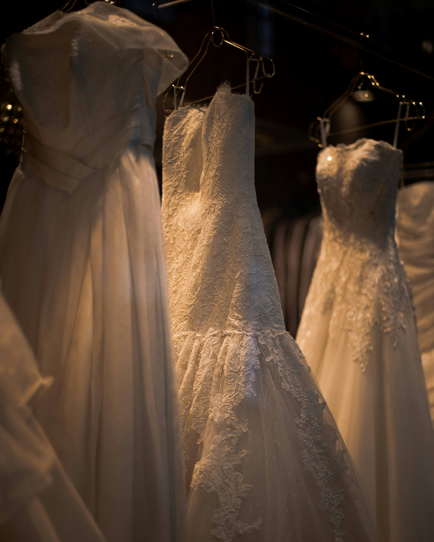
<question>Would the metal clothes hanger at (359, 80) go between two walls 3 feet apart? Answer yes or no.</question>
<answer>yes</answer>
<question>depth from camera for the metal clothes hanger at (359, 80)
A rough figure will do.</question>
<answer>about 9 feet</answer>
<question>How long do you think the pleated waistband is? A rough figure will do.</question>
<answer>about 1 foot</answer>
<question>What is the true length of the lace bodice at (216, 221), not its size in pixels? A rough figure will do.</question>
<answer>about 2 feet</answer>
